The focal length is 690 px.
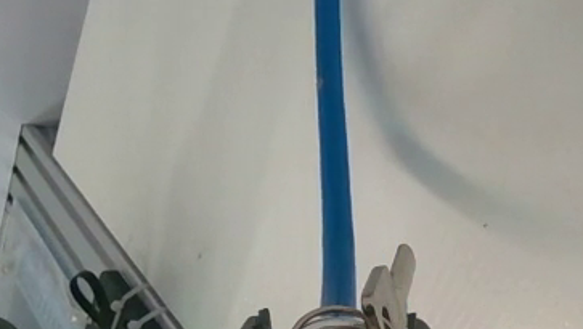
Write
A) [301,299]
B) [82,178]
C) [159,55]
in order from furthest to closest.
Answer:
[82,178] → [159,55] → [301,299]

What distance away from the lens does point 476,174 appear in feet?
0.91

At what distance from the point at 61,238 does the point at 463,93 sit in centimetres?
39.8

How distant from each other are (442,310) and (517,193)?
6.0 centimetres

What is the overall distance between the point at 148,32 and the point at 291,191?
0.19 metres

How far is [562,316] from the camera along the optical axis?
9.58 inches

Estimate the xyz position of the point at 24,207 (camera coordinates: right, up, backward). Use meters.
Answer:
(-0.237, -0.041, -0.639)

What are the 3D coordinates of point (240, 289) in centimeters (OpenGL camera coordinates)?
(-2.9, -7.2, -39.5)

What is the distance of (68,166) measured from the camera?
0.58 meters

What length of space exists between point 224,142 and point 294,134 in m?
0.06

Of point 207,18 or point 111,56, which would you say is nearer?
point 207,18

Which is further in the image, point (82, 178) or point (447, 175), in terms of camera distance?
point (82, 178)

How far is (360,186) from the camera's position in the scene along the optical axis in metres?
0.33

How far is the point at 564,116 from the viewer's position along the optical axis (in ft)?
0.82

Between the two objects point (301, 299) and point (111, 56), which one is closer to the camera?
point (301, 299)

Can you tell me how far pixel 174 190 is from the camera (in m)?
0.45

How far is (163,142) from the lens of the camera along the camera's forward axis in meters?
0.47

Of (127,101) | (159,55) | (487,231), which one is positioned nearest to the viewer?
(487,231)

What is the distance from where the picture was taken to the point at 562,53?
25.4 centimetres

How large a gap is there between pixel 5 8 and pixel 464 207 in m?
0.46

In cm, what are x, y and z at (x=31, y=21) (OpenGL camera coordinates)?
(-21.5, 11.7, -61.5)

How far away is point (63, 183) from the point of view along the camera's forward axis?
0.58 meters

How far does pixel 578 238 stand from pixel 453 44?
0.10m
